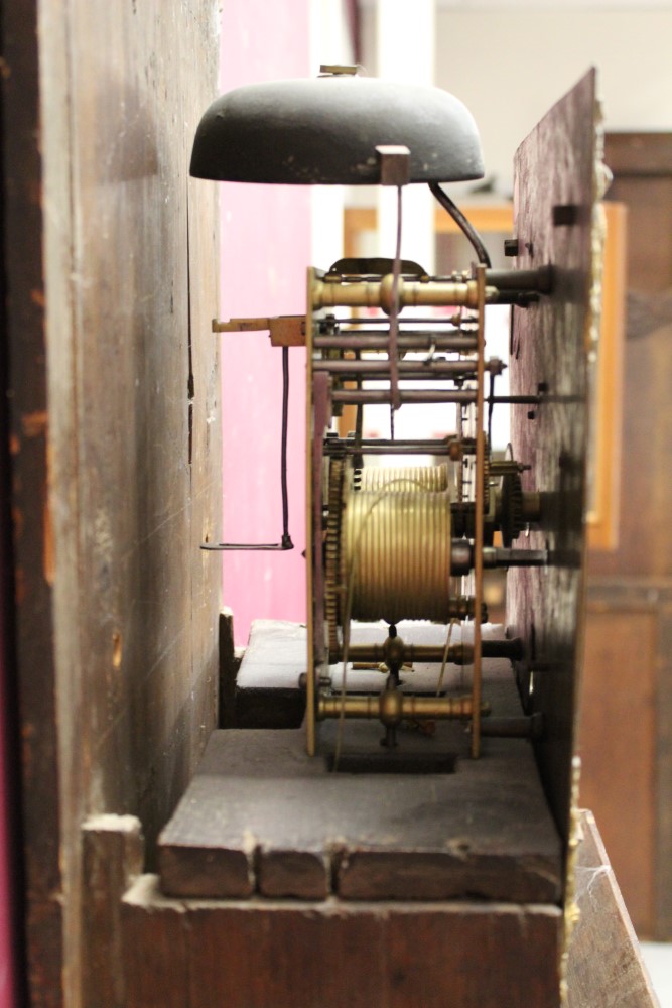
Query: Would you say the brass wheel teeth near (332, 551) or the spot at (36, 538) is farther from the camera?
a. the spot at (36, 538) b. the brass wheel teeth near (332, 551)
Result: b. the brass wheel teeth near (332, 551)
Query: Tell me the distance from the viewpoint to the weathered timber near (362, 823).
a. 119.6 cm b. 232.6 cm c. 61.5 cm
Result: c. 61.5 cm
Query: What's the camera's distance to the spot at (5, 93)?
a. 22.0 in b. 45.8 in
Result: a. 22.0 in
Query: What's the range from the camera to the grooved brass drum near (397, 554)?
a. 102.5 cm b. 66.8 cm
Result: b. 66.8 cm
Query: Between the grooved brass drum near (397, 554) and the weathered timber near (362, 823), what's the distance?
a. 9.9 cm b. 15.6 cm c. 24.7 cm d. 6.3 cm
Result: a. 9.9 cm
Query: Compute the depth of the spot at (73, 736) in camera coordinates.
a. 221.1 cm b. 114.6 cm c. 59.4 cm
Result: c. 59.4 cm
